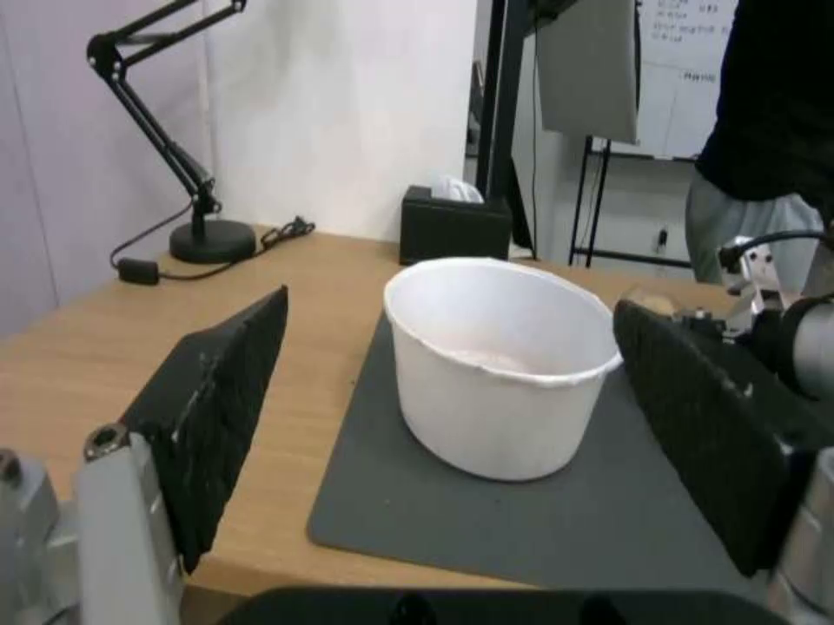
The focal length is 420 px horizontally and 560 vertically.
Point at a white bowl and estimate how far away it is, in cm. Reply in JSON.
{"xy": [505, 348], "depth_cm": 50.7}
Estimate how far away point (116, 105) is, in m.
0.816
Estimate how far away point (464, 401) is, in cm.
32.9
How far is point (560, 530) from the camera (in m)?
0.322
